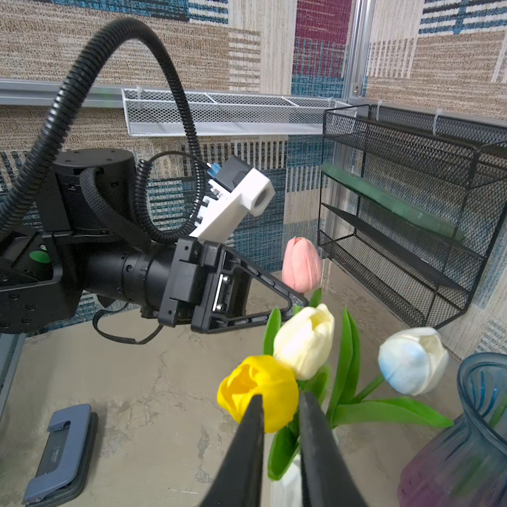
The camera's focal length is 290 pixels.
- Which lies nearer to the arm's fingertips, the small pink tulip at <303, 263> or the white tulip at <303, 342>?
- It's the white tulip.
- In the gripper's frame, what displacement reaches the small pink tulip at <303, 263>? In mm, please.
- Go 15 mm right, 24 mm down and 141 mm forward.
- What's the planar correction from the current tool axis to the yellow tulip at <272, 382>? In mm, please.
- The in-plane displacement from the gripper axis to the yellow tulip at <272, 382> amounts to 6 mm left and 23 mm down.
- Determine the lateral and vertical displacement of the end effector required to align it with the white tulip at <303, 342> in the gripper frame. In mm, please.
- In the gripper's own frame, pointing the fingers straight at the white tulip at <303, 342> calls for a shift of 10 mm right and 21 mm down.
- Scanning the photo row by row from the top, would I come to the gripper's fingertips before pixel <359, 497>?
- Yes.
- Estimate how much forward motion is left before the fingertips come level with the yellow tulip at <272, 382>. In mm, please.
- I'd say 31 mm.
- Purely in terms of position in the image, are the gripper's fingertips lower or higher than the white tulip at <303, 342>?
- In the image, the gripper's fingertips appear lower than the white tulip at <303, 342>.
